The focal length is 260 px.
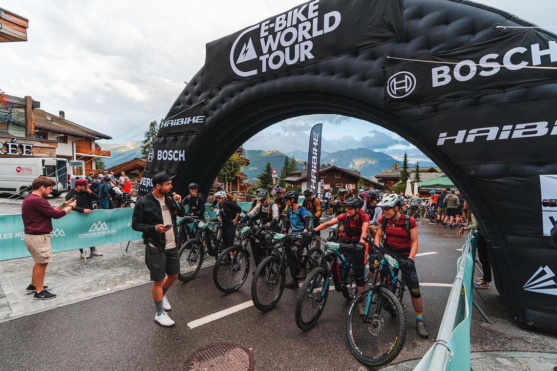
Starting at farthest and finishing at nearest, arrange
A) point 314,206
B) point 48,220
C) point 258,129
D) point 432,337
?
point 258,129
point 314,206
point 48,220
point 432,337

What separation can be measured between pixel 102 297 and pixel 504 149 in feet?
24.8

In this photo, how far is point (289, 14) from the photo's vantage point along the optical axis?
23.8 ft

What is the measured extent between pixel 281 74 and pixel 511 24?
4.96m

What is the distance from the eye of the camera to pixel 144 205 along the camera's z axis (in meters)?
3.94

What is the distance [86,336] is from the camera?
3670 millimetres

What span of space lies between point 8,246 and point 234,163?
3112 centimetres

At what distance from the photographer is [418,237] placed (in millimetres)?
11000

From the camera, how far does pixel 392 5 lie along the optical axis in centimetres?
545

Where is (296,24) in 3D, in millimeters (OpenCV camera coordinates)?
(501, -4403, 7074)

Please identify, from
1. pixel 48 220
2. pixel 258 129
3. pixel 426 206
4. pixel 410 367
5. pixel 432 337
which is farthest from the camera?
pixel 426 206

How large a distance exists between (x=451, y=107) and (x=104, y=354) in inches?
263

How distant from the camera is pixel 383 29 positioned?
563cm

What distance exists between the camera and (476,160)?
455 centimetres

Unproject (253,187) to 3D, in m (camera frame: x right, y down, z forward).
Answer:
(-6.11, 0.42, 64.00)

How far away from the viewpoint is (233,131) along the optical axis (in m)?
9.41

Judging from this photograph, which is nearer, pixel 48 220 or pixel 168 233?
pixel 168 233

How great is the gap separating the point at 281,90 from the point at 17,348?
729 cm

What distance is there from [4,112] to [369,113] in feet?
71.3

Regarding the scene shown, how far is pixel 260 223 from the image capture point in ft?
22.2

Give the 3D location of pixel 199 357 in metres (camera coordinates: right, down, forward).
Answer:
(-1.00, 2.17, 3.27)

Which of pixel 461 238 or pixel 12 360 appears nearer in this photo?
pixel 12 360
